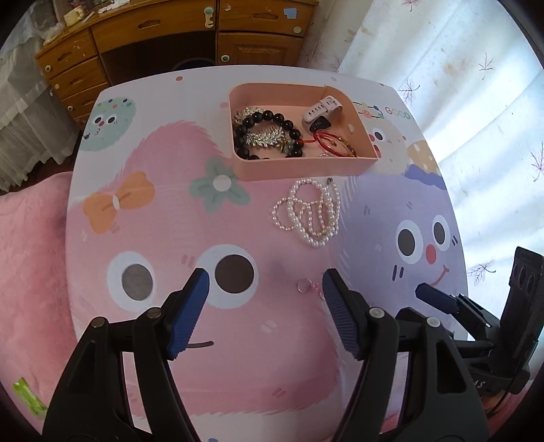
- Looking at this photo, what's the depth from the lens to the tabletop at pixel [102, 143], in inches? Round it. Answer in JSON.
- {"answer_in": 9}
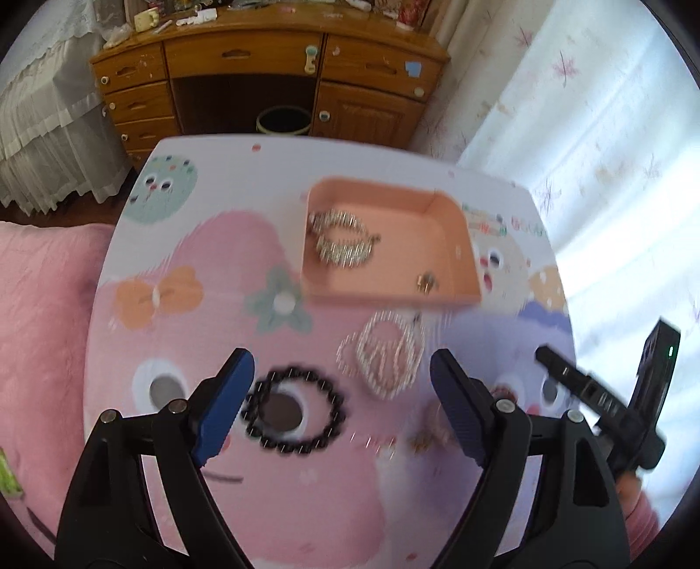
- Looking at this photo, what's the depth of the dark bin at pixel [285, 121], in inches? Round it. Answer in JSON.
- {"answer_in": 40}
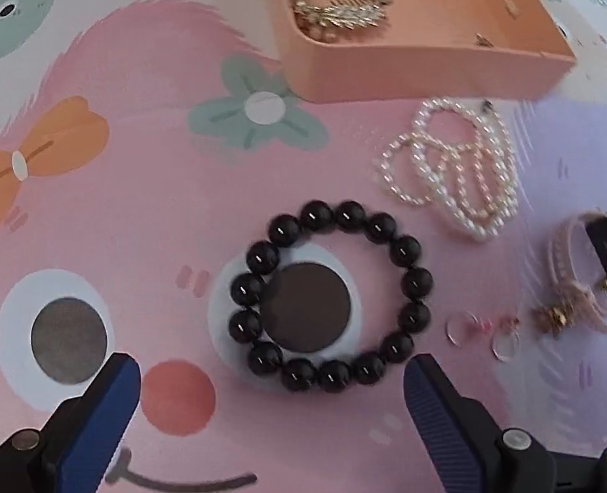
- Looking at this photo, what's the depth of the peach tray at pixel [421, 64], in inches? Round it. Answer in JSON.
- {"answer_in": 7}
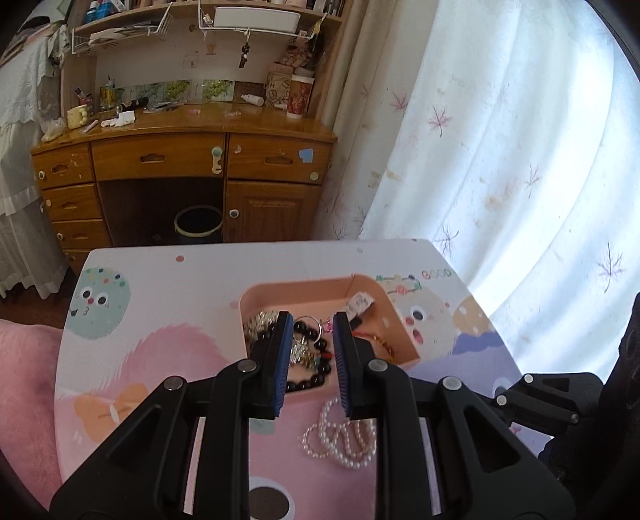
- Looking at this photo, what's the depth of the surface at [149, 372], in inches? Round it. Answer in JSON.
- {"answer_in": 8}
